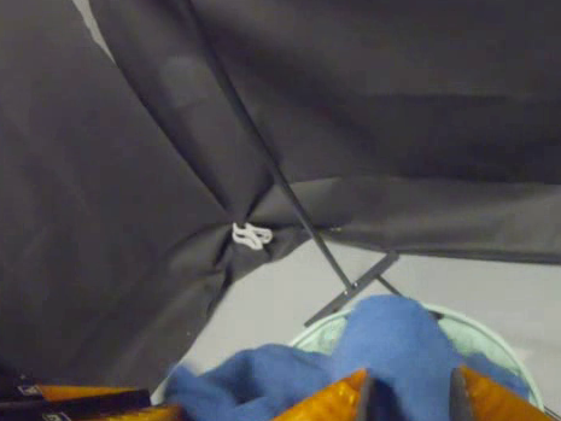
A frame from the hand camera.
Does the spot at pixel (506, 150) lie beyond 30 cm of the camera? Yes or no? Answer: Yes.
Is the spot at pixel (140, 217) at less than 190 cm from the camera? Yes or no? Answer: Yes.
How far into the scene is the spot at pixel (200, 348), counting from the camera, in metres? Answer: 1.148 m.
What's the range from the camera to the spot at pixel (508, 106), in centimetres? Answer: 53.7 cm.
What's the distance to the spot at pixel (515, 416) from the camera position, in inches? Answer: 3.2 in.
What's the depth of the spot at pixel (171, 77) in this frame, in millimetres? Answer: 666 mm.
